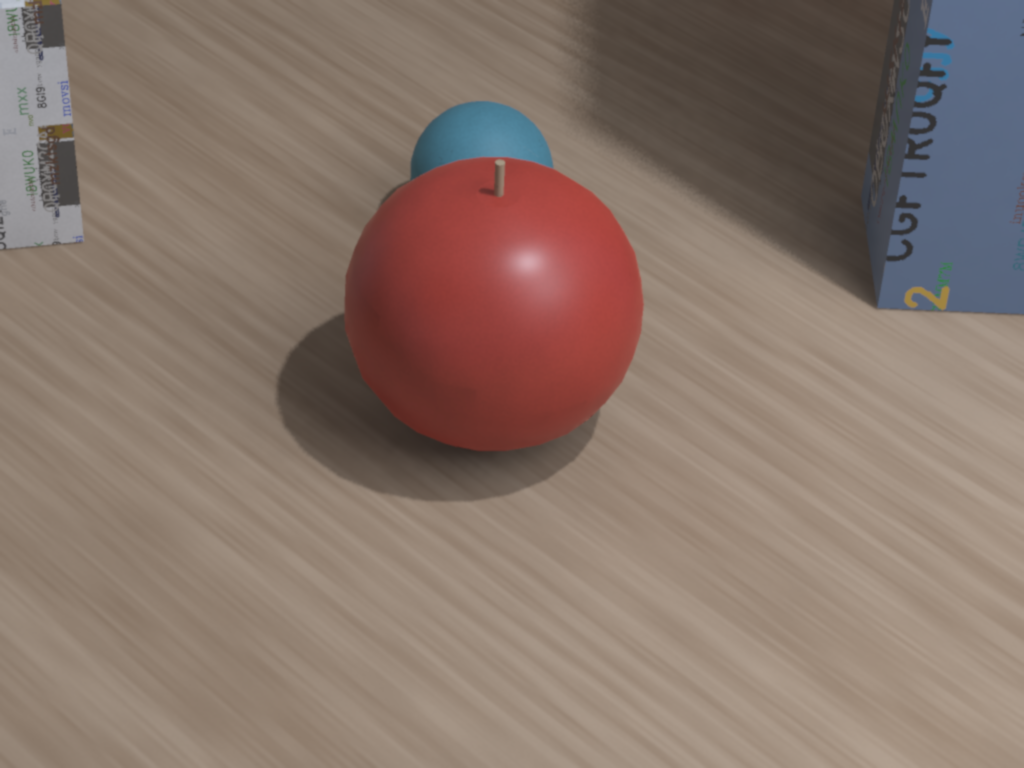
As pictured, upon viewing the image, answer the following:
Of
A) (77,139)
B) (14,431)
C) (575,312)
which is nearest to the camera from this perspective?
(575,312)

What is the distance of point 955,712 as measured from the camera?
613mm

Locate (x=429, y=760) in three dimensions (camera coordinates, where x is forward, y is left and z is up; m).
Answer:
(0.595, 0.020, -0.091)

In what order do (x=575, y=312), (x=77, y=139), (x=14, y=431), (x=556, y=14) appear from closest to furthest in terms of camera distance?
(x=575, y=312) < (x=14, y=431) < (x=77, y=139) < (x=556, y=14)

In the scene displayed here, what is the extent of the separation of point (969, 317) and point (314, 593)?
0.221m

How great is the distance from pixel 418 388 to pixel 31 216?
15.5cm

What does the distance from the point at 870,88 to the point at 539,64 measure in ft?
0.359

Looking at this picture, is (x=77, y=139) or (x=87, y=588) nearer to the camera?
(x=87, y=588)

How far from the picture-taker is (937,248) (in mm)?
714

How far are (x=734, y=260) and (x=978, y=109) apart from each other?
9.6 cm

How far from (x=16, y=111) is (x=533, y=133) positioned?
0.149 meters

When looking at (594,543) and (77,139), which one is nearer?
(594,543)

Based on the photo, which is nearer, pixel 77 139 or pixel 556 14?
pixel 77 139

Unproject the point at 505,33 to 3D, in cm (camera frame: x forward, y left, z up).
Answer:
(83.1, 0.2, 11.8)

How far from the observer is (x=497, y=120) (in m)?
0.721

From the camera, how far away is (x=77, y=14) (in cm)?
82.9

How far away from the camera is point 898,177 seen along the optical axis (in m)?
0.701

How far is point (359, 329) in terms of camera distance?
64.8cm

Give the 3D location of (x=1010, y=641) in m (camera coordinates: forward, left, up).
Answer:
(0.632, -0.127, -0.066)

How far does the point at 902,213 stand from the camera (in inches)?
27.77

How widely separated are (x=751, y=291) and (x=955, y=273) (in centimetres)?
6.0

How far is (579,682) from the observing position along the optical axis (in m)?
0.615

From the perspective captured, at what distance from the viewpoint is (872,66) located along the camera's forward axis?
82.5 cm
